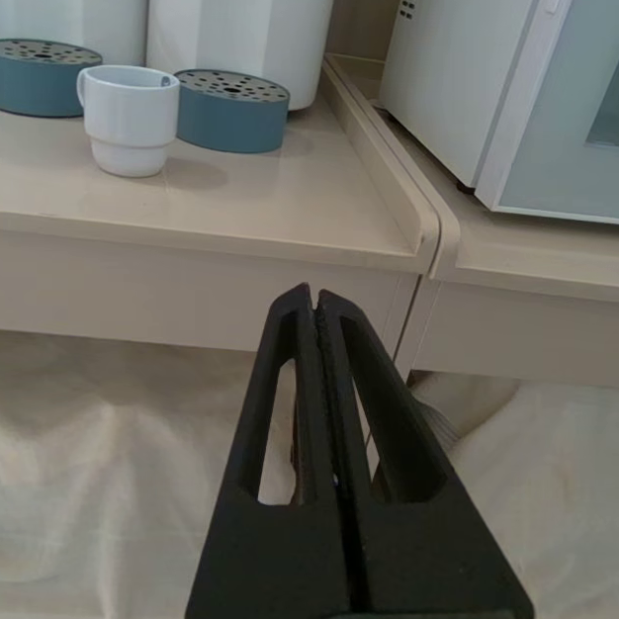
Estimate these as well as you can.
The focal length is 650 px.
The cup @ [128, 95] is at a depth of 0.489 m.
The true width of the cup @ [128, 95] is 0.071 m.
